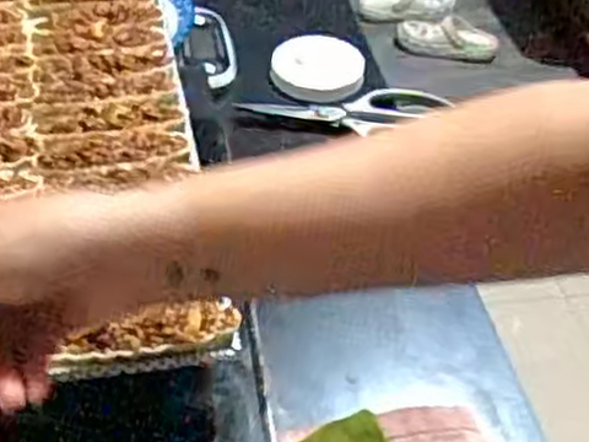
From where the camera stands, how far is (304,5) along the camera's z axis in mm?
1475

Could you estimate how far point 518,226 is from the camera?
0.397 meters

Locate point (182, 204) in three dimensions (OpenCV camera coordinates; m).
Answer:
(-0.047, -0.007, 0.370)

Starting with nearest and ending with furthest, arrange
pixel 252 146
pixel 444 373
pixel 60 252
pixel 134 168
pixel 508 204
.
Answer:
pixel 60 252 < pixel 508 204 < pixel 134 168 < pixel 444 373 < pixel 252 146

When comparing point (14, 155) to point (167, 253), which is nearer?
point (167, 253)

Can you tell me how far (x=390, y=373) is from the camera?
25.47 inches

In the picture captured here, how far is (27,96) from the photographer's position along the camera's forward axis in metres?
0.639

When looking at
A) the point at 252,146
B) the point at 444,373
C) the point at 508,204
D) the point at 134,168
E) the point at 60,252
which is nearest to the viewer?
the point at 60,252

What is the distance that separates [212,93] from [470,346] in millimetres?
343

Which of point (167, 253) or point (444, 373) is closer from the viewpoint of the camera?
point (167, 253)

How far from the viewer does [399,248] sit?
1.299 ft

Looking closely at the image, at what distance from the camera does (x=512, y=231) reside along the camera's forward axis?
398 millimetres

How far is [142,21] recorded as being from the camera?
71.9 cm

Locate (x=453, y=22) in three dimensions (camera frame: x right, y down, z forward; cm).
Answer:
(41.3, -52.2, 242.3)

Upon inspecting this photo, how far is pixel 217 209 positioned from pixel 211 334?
0.128m

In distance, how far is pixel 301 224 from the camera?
380mm

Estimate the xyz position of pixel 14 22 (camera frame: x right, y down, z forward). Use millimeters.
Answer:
(-227, -161, 709)

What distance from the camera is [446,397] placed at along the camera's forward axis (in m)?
0.644

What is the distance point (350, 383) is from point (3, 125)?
0.987 feet

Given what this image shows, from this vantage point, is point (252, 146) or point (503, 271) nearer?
point (503, 271)

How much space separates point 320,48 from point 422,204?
541 mm

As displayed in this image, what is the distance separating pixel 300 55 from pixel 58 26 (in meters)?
0.274

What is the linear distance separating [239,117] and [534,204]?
478mm
